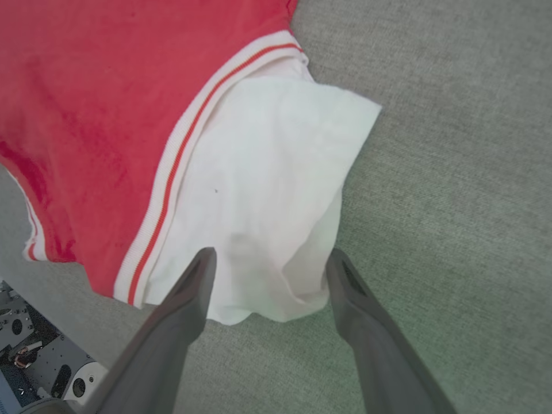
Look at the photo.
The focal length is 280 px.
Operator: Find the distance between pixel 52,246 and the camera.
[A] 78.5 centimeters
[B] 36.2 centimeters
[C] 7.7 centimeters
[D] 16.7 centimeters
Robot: D
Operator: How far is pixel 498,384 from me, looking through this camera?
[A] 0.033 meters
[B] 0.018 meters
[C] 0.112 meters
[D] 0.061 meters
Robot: C
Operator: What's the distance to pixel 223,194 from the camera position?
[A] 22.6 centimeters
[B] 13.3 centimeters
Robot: B
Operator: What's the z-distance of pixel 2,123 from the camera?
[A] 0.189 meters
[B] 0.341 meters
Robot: A
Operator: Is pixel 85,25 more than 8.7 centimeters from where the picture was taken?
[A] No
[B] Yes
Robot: B
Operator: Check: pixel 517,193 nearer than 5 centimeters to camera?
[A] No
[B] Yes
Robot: A
